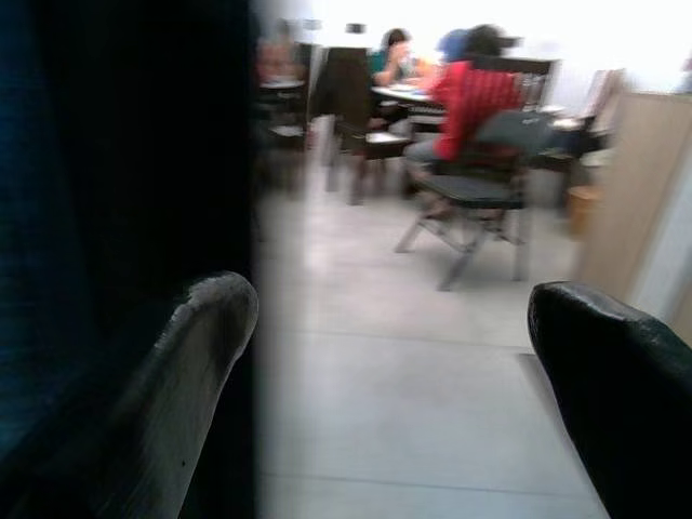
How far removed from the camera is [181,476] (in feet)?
0.23

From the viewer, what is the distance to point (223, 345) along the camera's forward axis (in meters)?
0.09

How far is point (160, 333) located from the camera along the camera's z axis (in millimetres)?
67

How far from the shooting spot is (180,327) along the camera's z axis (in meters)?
0.07

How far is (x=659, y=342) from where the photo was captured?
0.07 meters

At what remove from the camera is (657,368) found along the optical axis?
6.5cm

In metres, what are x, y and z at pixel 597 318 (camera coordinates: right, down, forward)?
(0.046, 0.010, 0.078)

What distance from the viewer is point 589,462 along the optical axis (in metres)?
0.08

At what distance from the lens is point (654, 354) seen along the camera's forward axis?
6.6 cm

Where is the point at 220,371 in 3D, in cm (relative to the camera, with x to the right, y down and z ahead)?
(-2.6, 2.3, 8.9)

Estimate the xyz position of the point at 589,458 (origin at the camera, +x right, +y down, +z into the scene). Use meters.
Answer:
(0.046, 0.037, 0.081)

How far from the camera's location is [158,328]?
0.07m
